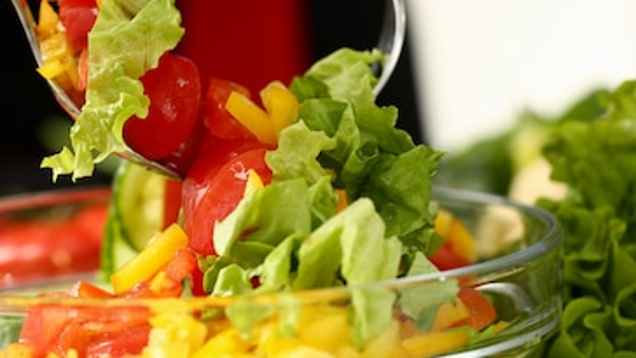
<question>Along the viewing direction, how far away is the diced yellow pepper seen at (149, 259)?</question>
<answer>~61.8 centimetres</answer>
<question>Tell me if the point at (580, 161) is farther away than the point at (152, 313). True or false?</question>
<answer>True</answer>
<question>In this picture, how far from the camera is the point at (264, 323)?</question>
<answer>~56.2 centimetres</answer>
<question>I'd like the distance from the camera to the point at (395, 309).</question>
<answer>~56.9 centimetres</answer>
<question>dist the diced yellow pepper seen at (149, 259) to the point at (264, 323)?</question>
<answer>~6.5 centimetres</answer>
